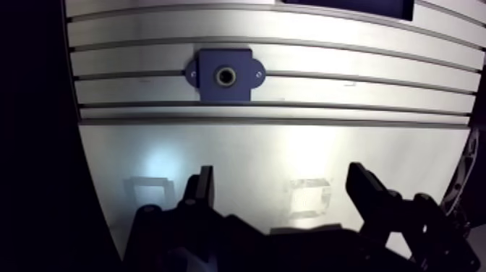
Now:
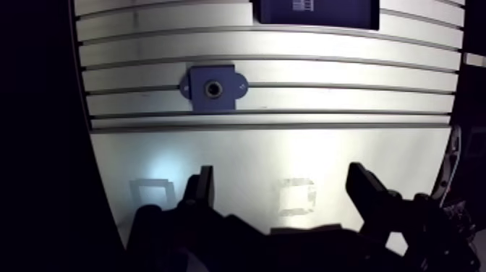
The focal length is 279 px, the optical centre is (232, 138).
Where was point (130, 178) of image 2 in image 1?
[124, 176]
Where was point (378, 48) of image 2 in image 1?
[407, 40]
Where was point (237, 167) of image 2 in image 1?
[247, 166]
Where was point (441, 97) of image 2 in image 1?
[463, 96]
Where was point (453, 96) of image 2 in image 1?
[474, 96]
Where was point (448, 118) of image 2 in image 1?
[467, 119]
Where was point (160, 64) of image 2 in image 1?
[163, 45]
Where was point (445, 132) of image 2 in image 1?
[463, 134]
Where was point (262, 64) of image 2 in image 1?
[282, 49]
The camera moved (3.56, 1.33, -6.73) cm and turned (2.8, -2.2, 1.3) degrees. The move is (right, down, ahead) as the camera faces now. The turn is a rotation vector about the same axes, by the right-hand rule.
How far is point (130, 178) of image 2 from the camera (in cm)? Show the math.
Match in image 1: (124, 176)
Lens distortion: too large to triangulate
Depth ~ 55.0 cm
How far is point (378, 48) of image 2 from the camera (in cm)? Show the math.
Match in image 1: (407, 40)
Lens distortion: too large to triangulate
Depth ~ 44.6 cm
